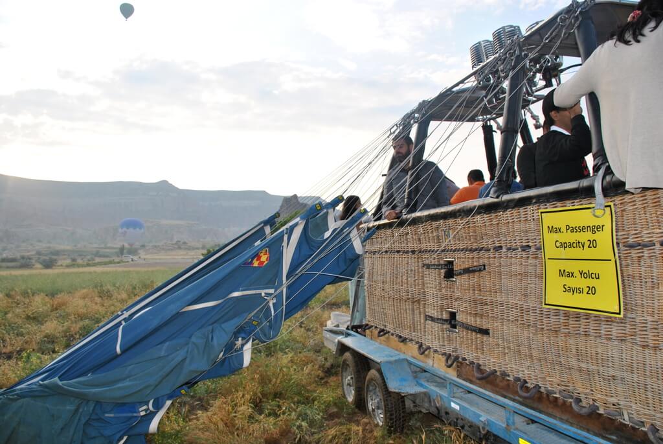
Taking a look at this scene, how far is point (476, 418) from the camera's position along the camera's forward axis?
10.8 feet

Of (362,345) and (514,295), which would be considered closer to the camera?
(514,295)

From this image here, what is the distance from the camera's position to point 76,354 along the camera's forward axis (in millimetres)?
3805

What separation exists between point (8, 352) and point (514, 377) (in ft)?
34.4

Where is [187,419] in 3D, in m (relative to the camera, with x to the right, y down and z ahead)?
(-1.67, 2.28, 5.69)

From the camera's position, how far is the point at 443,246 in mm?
3713

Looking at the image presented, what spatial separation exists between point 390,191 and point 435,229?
168 cm

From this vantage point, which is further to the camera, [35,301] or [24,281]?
[24,281]

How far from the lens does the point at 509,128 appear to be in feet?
12.3

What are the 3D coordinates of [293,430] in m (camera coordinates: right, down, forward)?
(-0.40, 2.21, 5.21)

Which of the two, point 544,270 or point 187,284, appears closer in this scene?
point 544,270

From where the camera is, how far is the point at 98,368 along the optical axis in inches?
148

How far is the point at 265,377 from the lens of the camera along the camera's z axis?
650cm

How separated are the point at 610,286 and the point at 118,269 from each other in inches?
2254

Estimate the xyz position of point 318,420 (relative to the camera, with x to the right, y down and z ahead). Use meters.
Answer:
(-0.14, 2.19, 5.43)

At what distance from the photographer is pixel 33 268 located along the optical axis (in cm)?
6328

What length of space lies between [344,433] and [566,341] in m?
2.88

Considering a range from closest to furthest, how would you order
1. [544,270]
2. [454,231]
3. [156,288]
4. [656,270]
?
[656,270] < [544,270] < [454,231] < [156,288]

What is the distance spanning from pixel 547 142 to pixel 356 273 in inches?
102

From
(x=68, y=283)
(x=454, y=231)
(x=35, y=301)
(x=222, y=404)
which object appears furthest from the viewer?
(x=68, y=283)

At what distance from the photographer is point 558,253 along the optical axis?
104 inches

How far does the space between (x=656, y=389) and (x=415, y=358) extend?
7.62 feet

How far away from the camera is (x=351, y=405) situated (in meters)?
5.69
